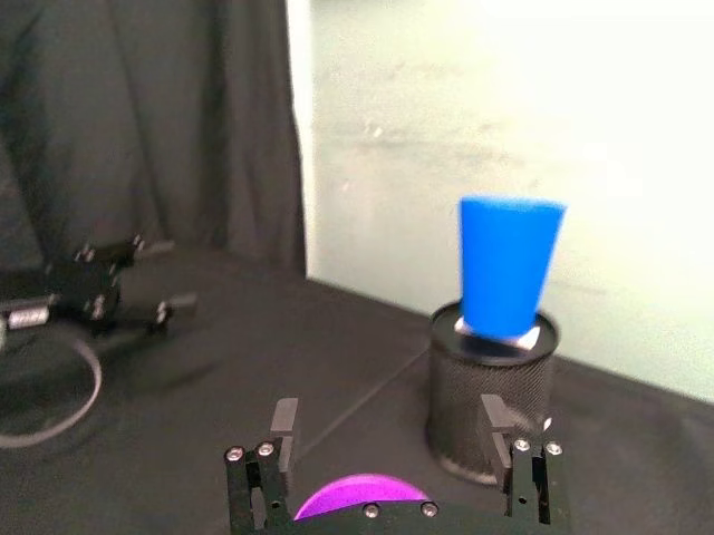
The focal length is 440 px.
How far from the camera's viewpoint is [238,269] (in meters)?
0.691

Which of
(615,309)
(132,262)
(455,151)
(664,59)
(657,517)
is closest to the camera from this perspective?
(657,517)

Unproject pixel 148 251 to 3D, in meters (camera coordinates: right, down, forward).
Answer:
(-0.186, -0.015, 0.392)

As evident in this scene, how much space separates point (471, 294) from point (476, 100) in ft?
1.751

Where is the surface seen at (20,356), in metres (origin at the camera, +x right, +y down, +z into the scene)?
(-0.354, 0.093, 0.460)

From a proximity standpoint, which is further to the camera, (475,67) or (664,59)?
(475,67)

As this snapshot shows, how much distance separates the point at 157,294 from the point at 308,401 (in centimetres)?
33.2

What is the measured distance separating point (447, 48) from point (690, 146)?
1.231 ft

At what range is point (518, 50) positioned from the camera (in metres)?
0.644

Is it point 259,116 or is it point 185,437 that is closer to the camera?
point 185,437

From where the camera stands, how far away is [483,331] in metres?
0.273

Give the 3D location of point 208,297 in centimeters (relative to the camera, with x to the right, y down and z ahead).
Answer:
(-20.0, 3.9, 59.3)

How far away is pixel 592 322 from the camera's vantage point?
69.5cm

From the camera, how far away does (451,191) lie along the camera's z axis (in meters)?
0.782

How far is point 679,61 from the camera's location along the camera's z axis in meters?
0.534

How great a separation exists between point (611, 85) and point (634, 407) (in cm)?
44.1

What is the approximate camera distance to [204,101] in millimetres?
811

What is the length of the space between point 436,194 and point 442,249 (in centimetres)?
10.4

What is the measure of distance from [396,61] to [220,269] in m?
0.472

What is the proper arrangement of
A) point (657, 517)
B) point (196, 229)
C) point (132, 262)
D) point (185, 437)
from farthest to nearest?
1. point (196, 229)
2. point (132, 262)
3. point (185, 437)
4. point (657, 517)

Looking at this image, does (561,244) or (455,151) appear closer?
(561,244)

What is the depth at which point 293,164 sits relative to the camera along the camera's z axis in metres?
0.935

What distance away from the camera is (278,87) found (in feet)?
2.867
